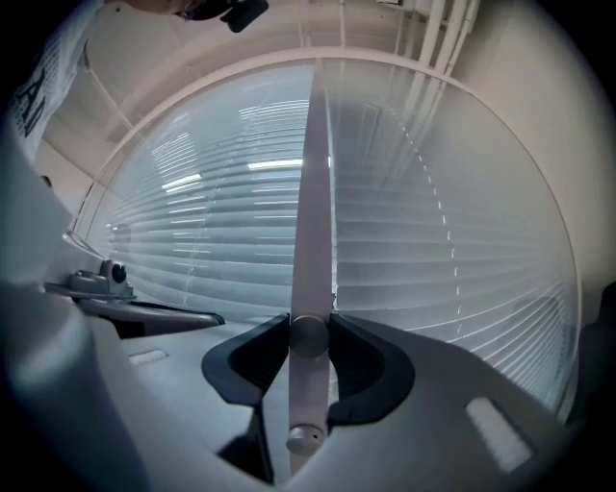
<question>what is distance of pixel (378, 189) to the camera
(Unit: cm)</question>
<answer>17.9 cm</answer>
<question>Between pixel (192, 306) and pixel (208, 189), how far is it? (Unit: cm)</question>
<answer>18.7 cm</answer>
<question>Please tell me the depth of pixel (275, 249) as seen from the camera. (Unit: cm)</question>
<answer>16.8 cm</answer>
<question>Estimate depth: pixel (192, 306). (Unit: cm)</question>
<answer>15.2 cm</answer>
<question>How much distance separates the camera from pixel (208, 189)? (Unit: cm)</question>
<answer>21.5 cm</answer>
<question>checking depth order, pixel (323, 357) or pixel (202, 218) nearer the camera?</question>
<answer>pixel (323, 357)</answer>
